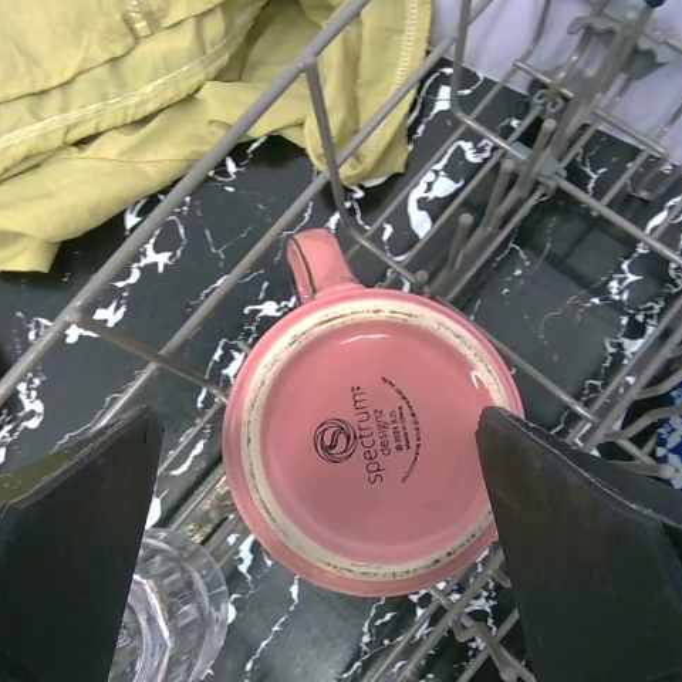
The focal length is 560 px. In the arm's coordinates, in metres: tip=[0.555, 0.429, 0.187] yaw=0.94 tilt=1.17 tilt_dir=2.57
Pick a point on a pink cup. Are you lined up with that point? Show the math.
Pink cup: pixel (367, 448)
Going straight down, the gripper lands at: (320, 424)
Error right in the image ~ 0.013 m
Error up in the image ~ -0.007 m
Image right, in the arm's axes = (cos(yaw), sin(yaw)) = (cos(0.94), sin(0.94)) = (0.590, 0.808)
Image up, in the arm's axes = (-sin(yaw), cos(yaw)) = (-0.808, 0.590)
Move = error right * image right + error up * image up = 0.013 * (0.590, 0.808) + (-0.007) * (-0.808, 0.590) = (0.013, 0.006) m
Target = tip + move = (0.555, 0.429) + (0.013, 0.006) = (0.568, 0.435) m
Length of the move = sqrt(0.013**2 + 0.006**2) = 0.014 m
Lined up (within 0.02 m)? 0.014 < 0.02, so yes
